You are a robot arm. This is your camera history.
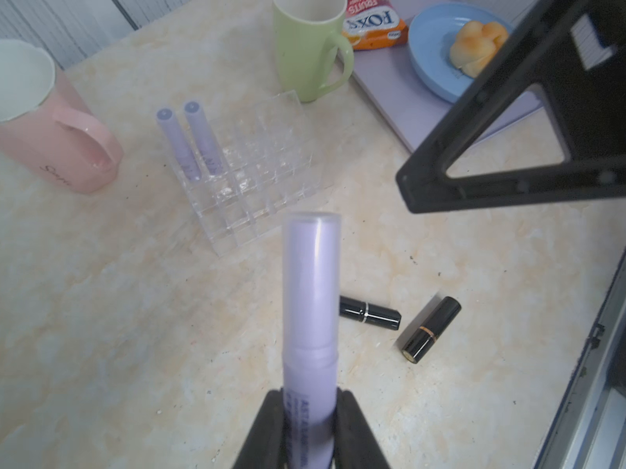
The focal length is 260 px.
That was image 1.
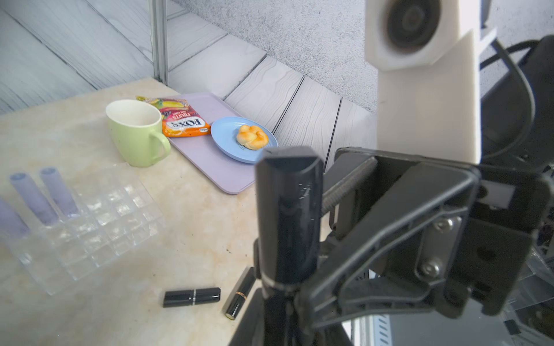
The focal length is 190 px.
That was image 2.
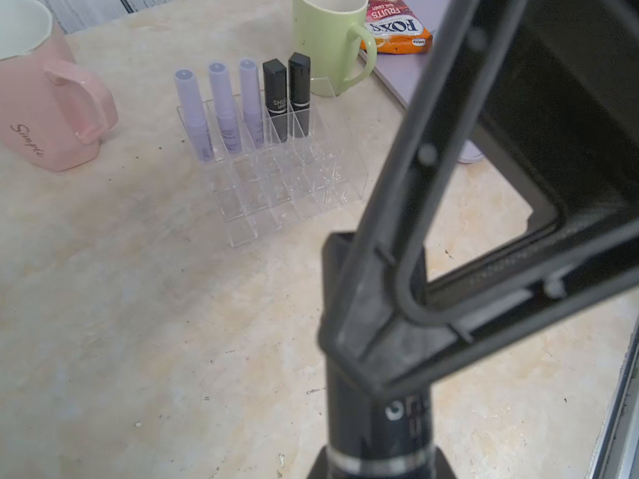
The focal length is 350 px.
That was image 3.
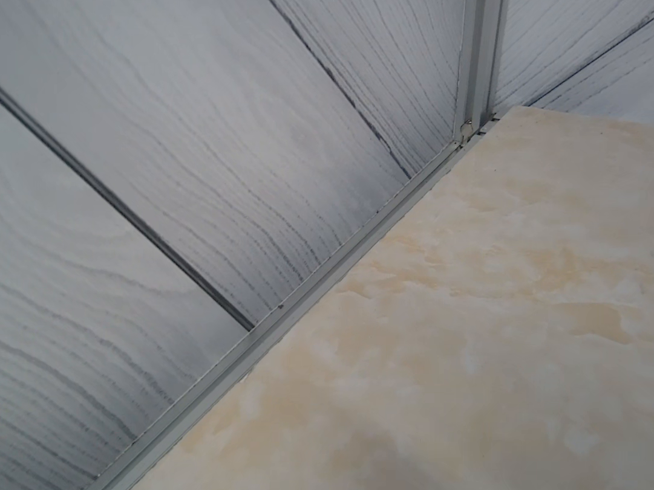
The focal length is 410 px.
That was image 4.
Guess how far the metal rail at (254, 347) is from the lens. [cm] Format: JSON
{"estimate_cm": 27.3}

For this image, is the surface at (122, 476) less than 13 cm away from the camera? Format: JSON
{"estimate": false}

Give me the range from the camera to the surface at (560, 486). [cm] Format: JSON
{"estimate_cm": 18.8}

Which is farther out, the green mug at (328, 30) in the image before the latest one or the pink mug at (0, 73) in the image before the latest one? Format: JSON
{"estimate": "green mug"}

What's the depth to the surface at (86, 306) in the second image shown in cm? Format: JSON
{"estimate_cm": 24.4}

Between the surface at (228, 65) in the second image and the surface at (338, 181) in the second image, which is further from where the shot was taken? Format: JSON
{"estimate": "surface at (228, 65) in the second image"}

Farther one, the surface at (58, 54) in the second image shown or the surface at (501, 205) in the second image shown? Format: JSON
{"estimate": "surface at (58, 54) in the second image shown"}

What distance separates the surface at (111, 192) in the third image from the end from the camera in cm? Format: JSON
{"estimate_cm": 34.7}

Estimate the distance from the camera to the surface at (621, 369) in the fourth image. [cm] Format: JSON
{"estimate_cm": 22.9}

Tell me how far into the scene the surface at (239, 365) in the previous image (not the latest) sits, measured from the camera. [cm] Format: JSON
{"estimate_cm": 28.4}

